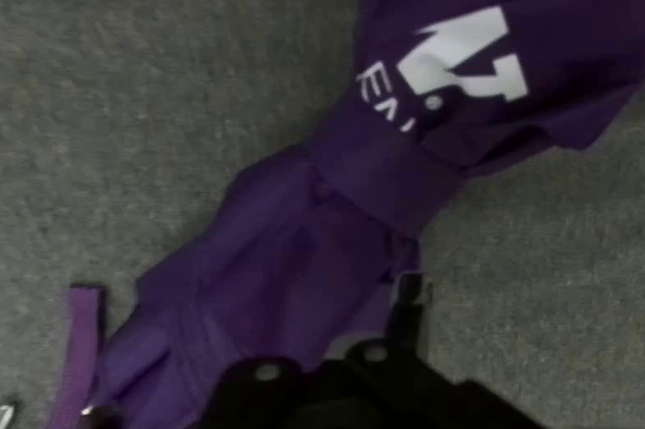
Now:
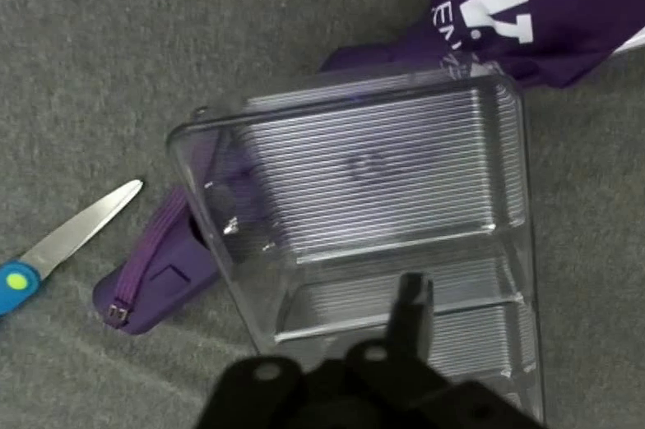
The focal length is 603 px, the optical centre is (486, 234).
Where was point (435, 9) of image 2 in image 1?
[362, 77]
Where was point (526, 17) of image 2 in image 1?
[509, 61]
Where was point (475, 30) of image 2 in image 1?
[431, 97]
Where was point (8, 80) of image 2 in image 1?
out of view
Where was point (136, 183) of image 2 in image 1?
[3, 410]
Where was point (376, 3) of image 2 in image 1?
[277, 80]
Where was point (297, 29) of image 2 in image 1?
[172, 145]
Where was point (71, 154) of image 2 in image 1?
out of view
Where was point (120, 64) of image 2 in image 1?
out of view
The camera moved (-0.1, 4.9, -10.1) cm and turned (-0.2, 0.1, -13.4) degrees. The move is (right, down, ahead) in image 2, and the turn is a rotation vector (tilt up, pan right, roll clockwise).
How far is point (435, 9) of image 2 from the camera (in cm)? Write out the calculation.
In image 1: (362, 77)
Lens distortion: small
With the camera's turn undone = (362, 77) rotated by (0.2, -0.1, 13.4) degrees = (401, 50)
Disparity in y = 50 − 9 = 41 px
Pixels from centre = 50 − 234 = -184 px
Depth = (focal length × move down − pixels from centre × move ahead) / disparity = (603 × 4.9 − (-184) × (-10.1)) / 41 = (2954.7 − 1858.4) / 41 = 1096.3 / 41 = 26.7 cm
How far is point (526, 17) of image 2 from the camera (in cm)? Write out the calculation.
In image 1: (509, 61)
Lens distortion: small
With the camera's turn undone = (509, 61) rotated by (0.2, -0.1, 13.4) degrees = (548, 69)
Disparity in y = 69 − 17 = 52 px
Pixels from centre = 69 − 234 = -165 px
Depth = (focal length × move down − pixels from centre × move ahead) / disparity = (603 × 4.9 − (-165) × (-10.1)) / 52 = (2954.7 − 1666.5) / 52 = 1288.2 / 52 = 24.8 cm
